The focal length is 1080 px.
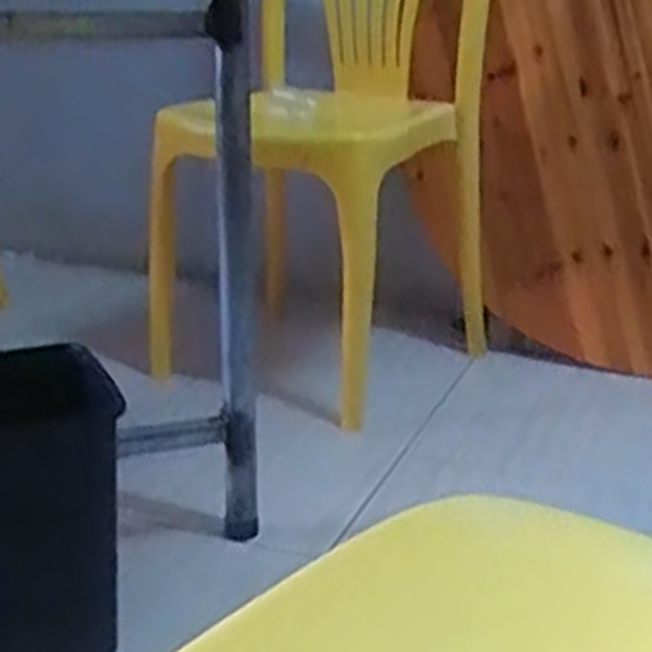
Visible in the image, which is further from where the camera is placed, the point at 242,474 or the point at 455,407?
the point at 455,407

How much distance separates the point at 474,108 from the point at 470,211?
184 mm

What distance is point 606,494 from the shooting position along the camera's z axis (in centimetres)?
147.5

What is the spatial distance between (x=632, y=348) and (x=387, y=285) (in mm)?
450

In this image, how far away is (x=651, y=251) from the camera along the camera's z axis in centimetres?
181.6

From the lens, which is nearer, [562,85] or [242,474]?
[242,474]

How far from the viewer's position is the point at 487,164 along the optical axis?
185.4 centimetres

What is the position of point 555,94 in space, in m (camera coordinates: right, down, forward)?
(0.390, -0.393, 1.805)

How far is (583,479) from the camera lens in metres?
1.51

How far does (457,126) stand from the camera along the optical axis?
1814mm

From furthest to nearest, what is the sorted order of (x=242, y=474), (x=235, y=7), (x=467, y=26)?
(x=467, y=26)
(x=242, y=474)
(x=235, y=7)

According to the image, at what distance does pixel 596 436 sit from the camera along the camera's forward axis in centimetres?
163.6

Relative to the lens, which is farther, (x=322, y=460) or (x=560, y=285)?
(x=560, y=285)

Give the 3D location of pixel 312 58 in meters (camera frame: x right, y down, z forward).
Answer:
(-0.026, -0.516, 2.071)

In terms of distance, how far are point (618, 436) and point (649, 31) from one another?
674 mm

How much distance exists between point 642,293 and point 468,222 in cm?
32.4

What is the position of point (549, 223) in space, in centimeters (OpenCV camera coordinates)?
(38.6, -17.7, 184.8)

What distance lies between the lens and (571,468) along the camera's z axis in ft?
5.05

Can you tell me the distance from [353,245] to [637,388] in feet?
1.94

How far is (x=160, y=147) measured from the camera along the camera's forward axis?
1.62 meters

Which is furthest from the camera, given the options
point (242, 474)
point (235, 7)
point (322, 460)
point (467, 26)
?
point (467, 26)

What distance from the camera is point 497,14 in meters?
1.75

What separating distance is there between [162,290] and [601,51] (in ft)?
2.71
